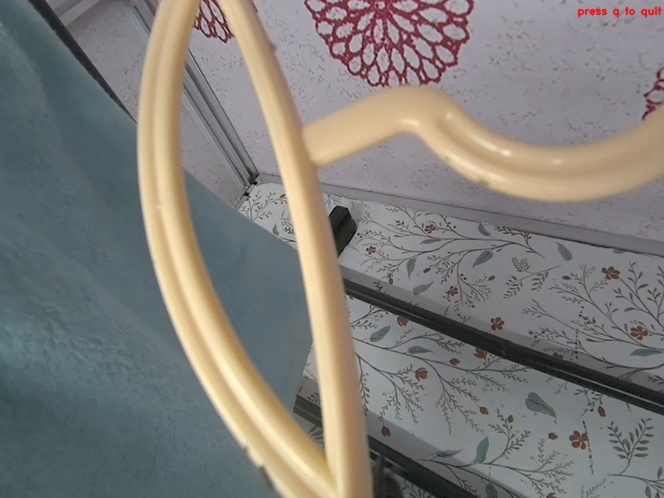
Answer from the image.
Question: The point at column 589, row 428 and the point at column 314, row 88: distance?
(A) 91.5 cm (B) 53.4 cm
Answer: (B) 53.4 cm

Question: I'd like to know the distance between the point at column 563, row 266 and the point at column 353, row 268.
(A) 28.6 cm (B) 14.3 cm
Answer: (A) 28.6 cm

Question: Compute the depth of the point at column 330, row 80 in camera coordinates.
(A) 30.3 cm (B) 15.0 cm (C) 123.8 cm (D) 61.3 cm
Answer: (D) 61.3 cm

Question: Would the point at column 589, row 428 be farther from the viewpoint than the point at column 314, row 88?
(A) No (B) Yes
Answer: (A) No

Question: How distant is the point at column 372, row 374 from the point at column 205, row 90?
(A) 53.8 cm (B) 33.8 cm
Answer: (A) 53.8 cm

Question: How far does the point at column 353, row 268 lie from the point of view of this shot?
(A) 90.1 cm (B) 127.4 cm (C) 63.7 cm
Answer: (C) 63.7 cm

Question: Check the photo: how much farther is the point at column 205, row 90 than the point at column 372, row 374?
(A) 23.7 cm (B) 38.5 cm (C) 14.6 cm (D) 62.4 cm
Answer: (A) 23.7 cm

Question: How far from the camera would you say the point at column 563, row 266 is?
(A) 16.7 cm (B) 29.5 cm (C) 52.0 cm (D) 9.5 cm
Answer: (C) 52.0 cm

